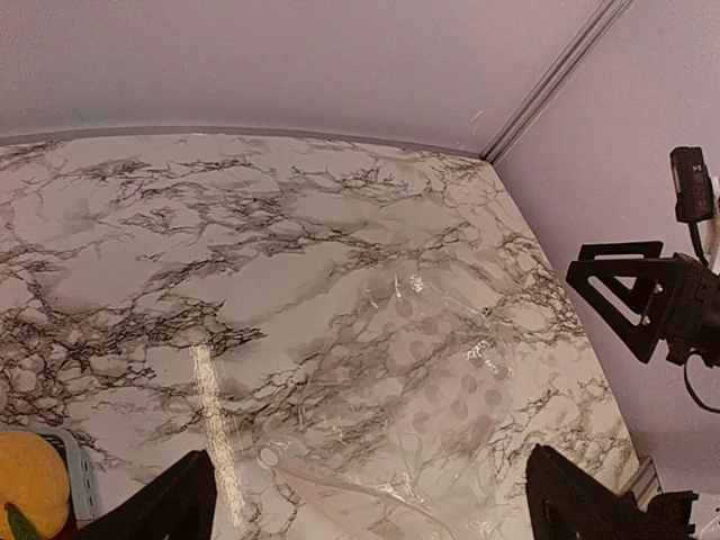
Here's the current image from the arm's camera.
Input: Compute the depth of the spot at pixel (250, 236) in camera coordinates. Measure in cm. Digits only.
Output: 44
Input: The spot at pixel (127, 115) is how far from the camera? Measure in cm. Digits only.
Output: 44
Input: I need the actual distance from the spot at pixel (237, 102) to the spot at pixel (110, 477), not the on-screen one. Measure in cm. Digits only.
Output: 51
